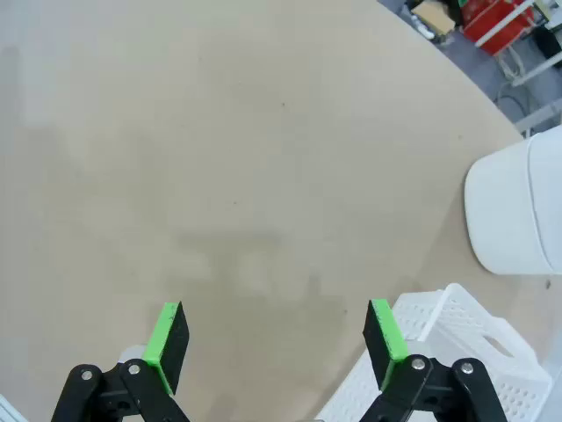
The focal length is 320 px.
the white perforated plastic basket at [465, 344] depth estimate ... 25.0cm
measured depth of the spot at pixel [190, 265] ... 23.8cm
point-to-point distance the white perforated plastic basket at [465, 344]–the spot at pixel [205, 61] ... 35.8cm
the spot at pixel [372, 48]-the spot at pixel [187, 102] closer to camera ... the spot at pixel [187, 102]
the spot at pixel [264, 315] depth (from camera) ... 24.4cm
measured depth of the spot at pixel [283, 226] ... 25.6cm
